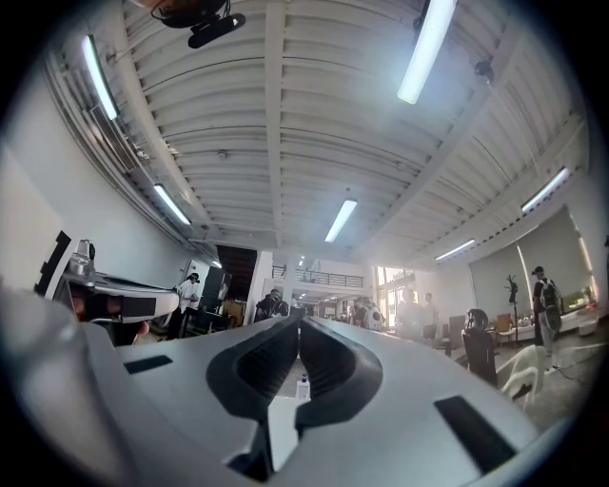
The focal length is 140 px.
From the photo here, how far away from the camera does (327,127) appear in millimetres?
1225

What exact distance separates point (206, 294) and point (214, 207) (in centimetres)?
212.4

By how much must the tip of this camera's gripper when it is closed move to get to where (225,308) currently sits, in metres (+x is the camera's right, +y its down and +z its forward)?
(-1.675, 1.328, 2.711)

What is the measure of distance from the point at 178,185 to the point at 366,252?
4378 mm

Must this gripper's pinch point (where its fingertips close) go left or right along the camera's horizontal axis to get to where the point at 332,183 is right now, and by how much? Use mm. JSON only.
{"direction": "right", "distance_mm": 432}

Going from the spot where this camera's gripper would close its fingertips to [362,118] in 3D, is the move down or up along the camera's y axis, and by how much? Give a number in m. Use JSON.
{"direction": "up", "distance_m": 1.319}

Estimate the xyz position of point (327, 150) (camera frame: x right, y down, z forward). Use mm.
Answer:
(297, -1103, 1460)

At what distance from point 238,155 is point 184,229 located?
2.95m

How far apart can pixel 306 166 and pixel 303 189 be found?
1.312ft

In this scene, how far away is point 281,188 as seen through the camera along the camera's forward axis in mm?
2053

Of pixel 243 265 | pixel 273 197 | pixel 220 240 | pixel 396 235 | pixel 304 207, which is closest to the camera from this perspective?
pixel 273 197

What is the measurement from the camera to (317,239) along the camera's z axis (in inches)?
133.58

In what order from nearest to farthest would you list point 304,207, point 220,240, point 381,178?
point 381,178 → point 304,207 → point 220,240

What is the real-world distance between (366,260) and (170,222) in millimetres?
5271

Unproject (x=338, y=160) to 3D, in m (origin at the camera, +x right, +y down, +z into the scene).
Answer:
(0.437, -1.041, 1.553)

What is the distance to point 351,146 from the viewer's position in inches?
53.69

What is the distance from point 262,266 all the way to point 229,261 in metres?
1.07

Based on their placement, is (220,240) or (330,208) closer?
(330,208)

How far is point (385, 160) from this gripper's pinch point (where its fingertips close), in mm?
1995

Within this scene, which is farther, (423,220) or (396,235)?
(396,235)

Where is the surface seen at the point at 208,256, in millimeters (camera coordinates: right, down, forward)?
(-3356, 360, 4641)

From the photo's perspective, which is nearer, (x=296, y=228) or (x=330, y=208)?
(x=330, y=208)

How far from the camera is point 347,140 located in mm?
1313

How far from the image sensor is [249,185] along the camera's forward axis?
2043mm

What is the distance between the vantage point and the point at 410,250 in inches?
132.20

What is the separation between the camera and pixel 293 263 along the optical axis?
362.5 cm

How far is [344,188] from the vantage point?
6.367 feet
